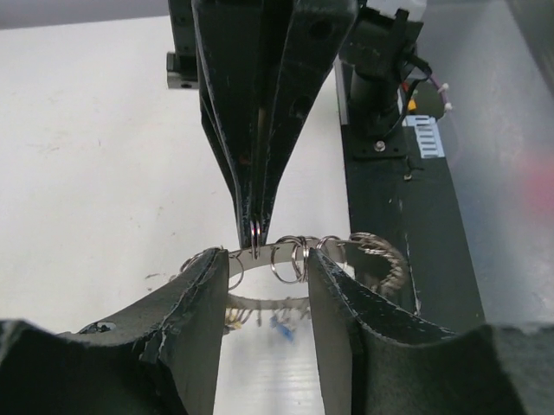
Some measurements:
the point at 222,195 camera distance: 47.7 centimeters
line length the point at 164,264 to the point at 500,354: 43.7 centimeters
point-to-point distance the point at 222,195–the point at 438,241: 26.3 centimeters
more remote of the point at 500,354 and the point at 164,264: the point at 164,264
